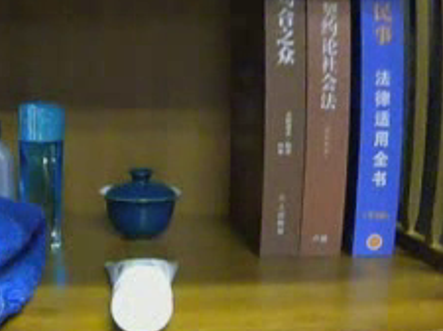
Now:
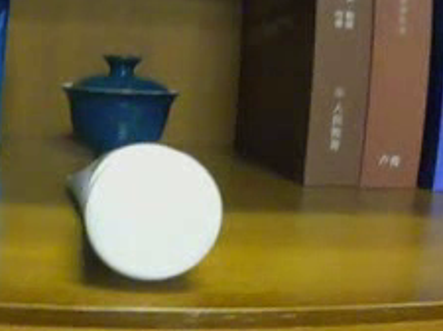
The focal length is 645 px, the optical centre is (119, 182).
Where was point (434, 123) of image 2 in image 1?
[351, 212]
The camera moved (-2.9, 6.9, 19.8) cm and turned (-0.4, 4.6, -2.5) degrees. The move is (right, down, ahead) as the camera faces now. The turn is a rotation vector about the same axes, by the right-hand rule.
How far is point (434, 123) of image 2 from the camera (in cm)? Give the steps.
In image 1: (351, 212)
Lens distortion: too large to triangulate
Depth ≈ 34.4 cm
